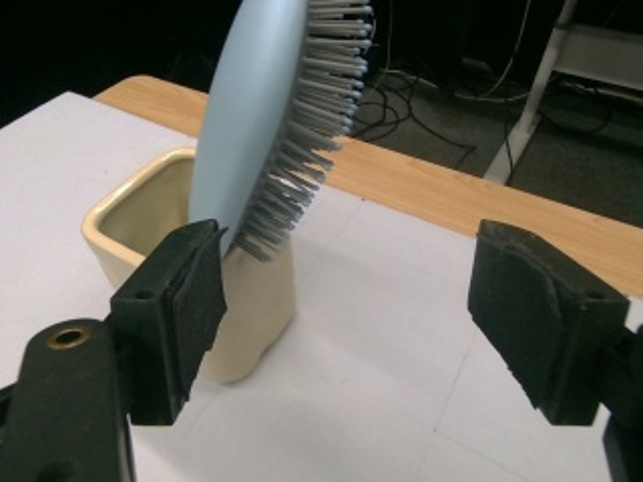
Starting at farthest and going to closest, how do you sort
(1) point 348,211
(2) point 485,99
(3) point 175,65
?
1. (2) point 485,99
2. (3) point 175,65
3. (1) point 348,211

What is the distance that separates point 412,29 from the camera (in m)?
1.652

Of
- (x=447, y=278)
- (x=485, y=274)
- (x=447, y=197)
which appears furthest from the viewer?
(x=447, y=197)

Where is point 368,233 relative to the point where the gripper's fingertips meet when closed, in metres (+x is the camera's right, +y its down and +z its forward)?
(0.030, -0.012, 0.231)

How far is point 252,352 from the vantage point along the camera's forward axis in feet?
0.814

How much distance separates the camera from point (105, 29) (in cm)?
118.1

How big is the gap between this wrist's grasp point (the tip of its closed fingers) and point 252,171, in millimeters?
46

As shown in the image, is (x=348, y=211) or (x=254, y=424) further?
(x=348, y=211)

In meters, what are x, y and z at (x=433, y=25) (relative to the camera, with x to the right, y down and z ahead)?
(0.393, -0.761, 1.538)

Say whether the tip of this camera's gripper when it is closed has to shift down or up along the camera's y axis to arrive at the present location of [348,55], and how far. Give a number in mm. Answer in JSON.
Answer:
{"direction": "up", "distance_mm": 62}

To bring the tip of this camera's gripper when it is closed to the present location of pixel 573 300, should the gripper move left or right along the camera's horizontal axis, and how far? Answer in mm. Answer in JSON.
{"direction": "right", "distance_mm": 34}

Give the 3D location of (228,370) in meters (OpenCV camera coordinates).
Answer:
(-0.052, 0.073, 0.244)

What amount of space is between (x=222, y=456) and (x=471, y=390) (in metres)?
0.146

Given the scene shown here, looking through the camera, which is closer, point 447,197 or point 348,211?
point 348,211

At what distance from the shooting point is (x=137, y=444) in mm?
239

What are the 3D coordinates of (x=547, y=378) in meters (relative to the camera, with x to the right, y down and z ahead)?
(0.040, 0.024, 0.077)

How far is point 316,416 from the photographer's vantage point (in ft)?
0.813

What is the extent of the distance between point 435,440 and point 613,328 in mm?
193

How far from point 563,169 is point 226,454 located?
1515mm

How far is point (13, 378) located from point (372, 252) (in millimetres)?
252

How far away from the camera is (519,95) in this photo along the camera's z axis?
1.640 m

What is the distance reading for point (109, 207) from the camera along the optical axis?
0.710 ft

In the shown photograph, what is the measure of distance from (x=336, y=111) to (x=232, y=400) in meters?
0.189

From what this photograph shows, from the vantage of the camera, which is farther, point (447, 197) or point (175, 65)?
point (175, 65)

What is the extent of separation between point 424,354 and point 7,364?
26.7 centimetres

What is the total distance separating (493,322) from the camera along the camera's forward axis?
0.096m

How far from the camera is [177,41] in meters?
1.414
